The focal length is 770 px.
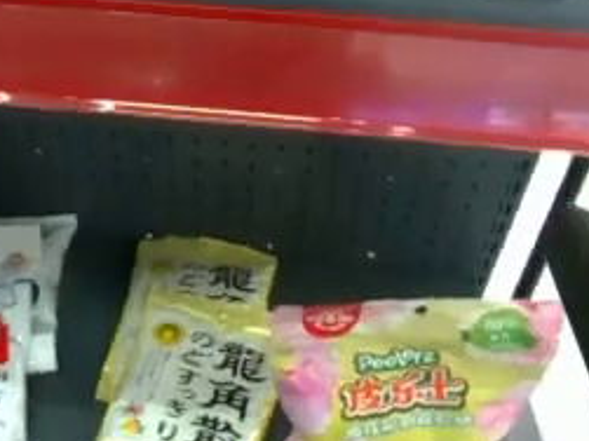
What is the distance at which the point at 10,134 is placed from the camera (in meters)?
0.69

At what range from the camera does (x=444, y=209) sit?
746mm

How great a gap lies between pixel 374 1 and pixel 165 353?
43.5 centimetres

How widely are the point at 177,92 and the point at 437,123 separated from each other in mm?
90

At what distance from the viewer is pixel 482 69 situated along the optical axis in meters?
0.27

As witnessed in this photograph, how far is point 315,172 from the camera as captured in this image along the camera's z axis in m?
0.72

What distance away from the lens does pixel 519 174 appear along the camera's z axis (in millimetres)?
716

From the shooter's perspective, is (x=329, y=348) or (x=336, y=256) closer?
(x=329, y=348)

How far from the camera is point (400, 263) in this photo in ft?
2.59

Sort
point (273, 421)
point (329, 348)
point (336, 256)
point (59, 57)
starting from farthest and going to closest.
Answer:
point (336, 256)
point (273, 421)
point (329, 348)
point (59, 57)

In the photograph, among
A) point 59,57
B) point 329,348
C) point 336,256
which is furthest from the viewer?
point 336,256

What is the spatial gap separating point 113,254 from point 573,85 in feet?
1.82

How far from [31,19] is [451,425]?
38.7 cm

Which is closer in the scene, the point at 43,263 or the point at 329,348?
the point at 329,348

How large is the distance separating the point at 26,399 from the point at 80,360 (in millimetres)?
59

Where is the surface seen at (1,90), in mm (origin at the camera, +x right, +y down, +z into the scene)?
(-104, -46, 264)

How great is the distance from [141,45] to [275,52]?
4.5 cm

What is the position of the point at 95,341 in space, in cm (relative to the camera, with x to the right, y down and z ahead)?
(-17.7, 10.8, 66.6)

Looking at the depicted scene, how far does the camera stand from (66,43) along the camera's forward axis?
10.24 inches

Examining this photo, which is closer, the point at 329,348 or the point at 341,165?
the point at 329,348

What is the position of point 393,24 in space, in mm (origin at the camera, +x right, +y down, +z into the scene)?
(32, -64, 264)

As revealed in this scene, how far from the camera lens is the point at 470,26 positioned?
26.6cm

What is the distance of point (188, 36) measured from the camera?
0.26 metres
